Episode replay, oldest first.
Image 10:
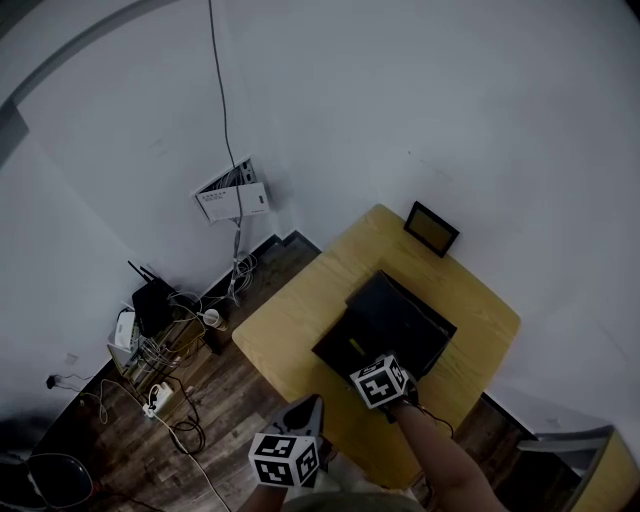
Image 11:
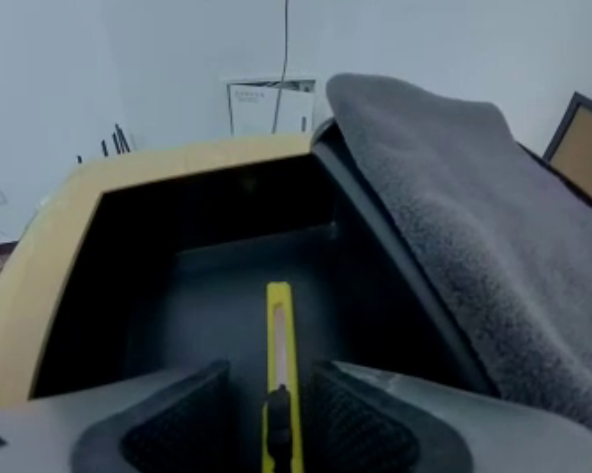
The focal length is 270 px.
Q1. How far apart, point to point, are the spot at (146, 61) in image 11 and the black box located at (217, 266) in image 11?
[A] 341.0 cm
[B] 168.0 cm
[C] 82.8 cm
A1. [C]

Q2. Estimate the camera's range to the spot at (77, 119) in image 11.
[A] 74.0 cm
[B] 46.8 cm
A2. [A]

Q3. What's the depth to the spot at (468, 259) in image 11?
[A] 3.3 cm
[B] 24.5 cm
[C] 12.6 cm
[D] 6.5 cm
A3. [D]

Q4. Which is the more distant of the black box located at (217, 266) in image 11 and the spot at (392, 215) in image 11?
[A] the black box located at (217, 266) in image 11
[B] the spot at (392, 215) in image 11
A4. [A]

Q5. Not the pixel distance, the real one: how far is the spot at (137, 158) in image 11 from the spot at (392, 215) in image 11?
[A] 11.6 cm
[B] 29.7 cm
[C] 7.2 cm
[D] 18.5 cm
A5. [B]

